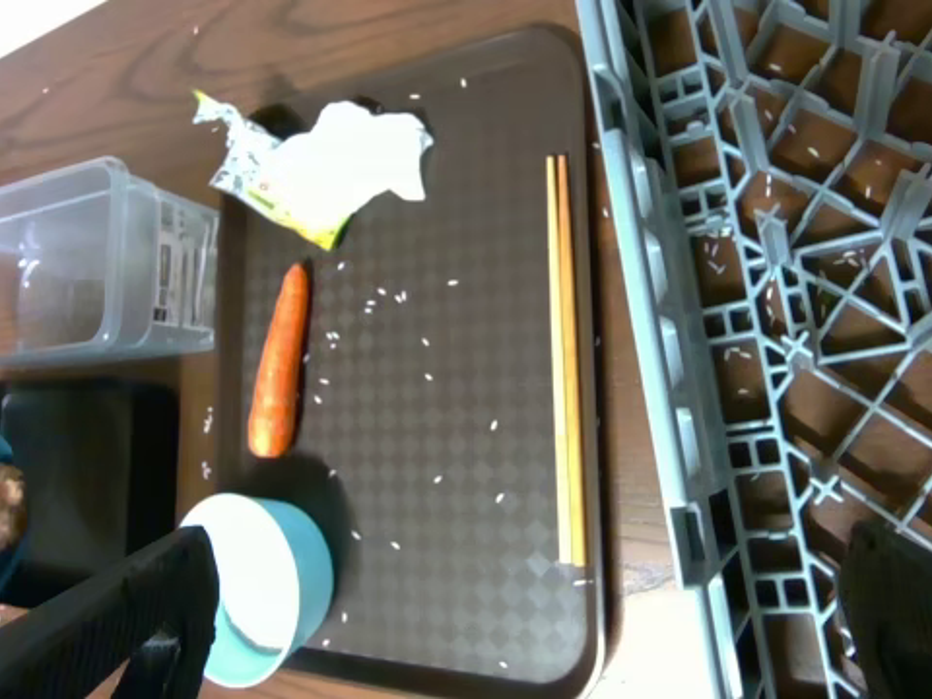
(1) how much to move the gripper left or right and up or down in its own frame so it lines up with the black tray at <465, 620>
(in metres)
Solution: Left: 0.043 m, down: 0.239 m
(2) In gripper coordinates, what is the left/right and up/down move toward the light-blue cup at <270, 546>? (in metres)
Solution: Left: 0.173 m, down: 0.217 m
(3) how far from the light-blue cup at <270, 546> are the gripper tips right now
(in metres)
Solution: Roughly 0.369 m
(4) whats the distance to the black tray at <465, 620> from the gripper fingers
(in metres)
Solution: Roughly 0.319 m
